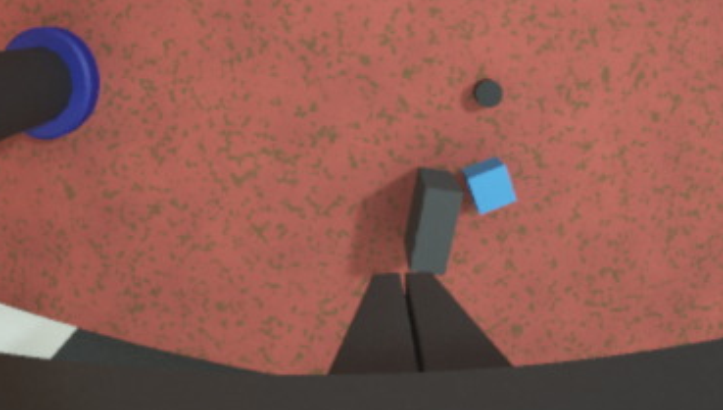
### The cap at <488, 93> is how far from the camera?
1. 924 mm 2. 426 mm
2

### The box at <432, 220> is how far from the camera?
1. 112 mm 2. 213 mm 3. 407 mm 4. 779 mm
3

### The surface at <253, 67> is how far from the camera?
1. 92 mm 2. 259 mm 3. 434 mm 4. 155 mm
3

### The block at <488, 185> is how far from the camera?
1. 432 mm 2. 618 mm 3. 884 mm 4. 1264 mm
1

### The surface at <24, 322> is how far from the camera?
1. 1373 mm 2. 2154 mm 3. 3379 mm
1

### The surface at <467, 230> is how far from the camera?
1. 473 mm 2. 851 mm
1

